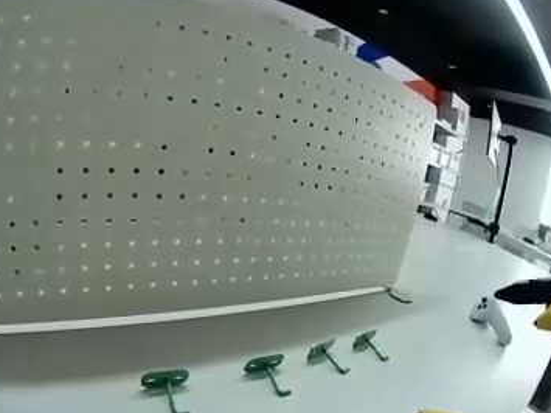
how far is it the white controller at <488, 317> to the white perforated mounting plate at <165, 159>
Straight-line distance, the white controller at <488, 317> to the white perforated mounting plate at <165, 159>: 61.7 cm.

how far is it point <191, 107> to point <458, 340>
Straight-line distance, point <191, 107> to point <458, 340>: 52.1 cm.

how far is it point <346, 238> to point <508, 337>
Straight-line distance, point <346, 238> to point <508, 337>: 36.6 cm.

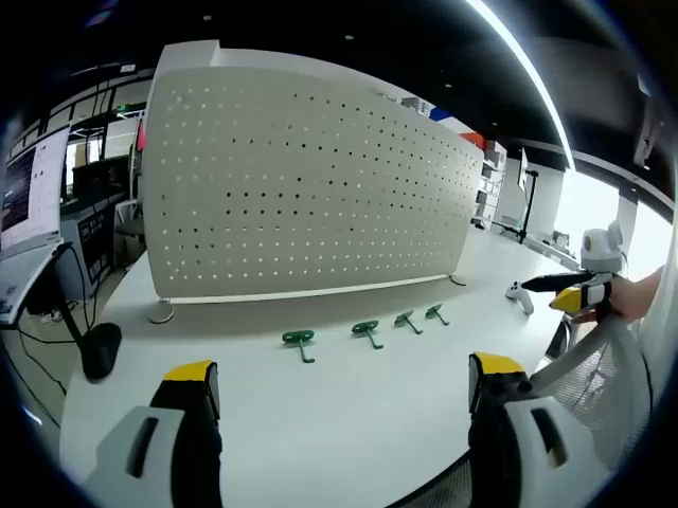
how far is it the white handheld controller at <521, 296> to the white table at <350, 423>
Straight-line distance, the white handheld controller at <521, 296> to the white table at <350, 423>: 56.2 cm.

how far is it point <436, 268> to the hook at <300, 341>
Straight-line distance, point <436, 268> to the hook at <300, 341>: 41.4 cm.

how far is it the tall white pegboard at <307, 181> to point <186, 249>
Straight-line distance, the tall white pegboard at <307, 181> to point <186, 249>: 21.4 cm.

